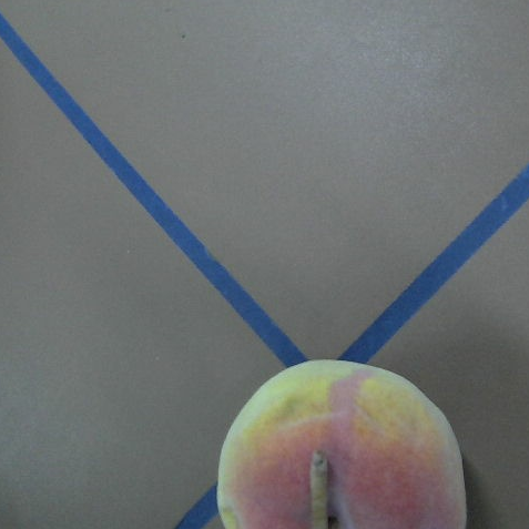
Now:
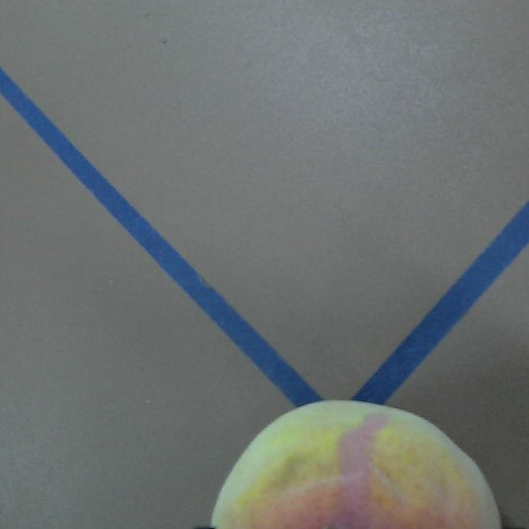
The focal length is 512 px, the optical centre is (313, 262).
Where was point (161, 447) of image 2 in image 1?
[167, 398]
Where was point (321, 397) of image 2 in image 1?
[309, 359]
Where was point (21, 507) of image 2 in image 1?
[42, 446]
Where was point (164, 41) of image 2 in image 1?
[183, 36]
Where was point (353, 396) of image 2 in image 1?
[337, 358]
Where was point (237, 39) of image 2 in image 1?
[249, 38]
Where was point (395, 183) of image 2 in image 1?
[382, 176]
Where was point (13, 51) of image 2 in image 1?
[44, 37]
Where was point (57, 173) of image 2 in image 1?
[81, 152]
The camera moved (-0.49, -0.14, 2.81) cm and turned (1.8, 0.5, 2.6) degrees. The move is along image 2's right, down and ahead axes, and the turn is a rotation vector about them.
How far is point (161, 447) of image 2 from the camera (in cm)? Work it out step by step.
Same point in image 1: (167, 398)
Lens distortion: small
With the camera's turn undone = (167, 398) rotated by (-1.8, -0.5, -2.6) degrees = (168, 422)
Shift in y = 422 − 447 = -25 px
Pixels from centre = 422 − 262 = 160 px
Depth = (focal length × move down − pixels from centre × move ahead) ÷ shift = (512 × (-0.14) − 160 × 2.81) ÷ (-25) = (-71.68 − 449.6) ÷ (-25) = -521.28 ÷ (-25) = 20.9 cm
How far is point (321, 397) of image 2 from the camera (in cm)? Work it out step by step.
Same point in image 1: (309, 359)
Lens distortion: small
With the camera's turn undone = (309, 359) rotated by (-1.8, -0.5, -2.6) degrees = (309, 376)
Shift in y = 376 − 397 = -21 px
Pixels from centre = 376 − 262 = 114 px
Depth = (focal length × move down − pixels from centre × move ahead) ÷ shift = (512 × (-0.14) − 114 × 2.81) ÷ (-21) = (-71.68 − 320.34) ÷ (-21) = -392.02 ÷ (-21) = 18.7 cm
